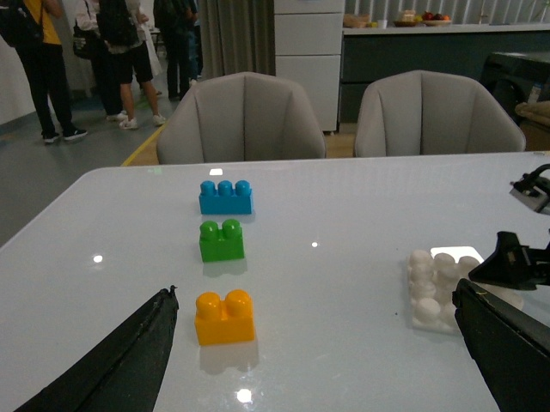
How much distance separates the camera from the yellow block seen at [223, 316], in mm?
370 millimetres
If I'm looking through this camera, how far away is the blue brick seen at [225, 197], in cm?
62.2 centimetres
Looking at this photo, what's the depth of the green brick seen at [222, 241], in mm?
503 millimetres
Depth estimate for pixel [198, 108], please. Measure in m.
1.025 metres
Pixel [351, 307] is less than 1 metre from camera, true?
Yes
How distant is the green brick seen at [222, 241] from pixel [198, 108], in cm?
64.8 centimetres
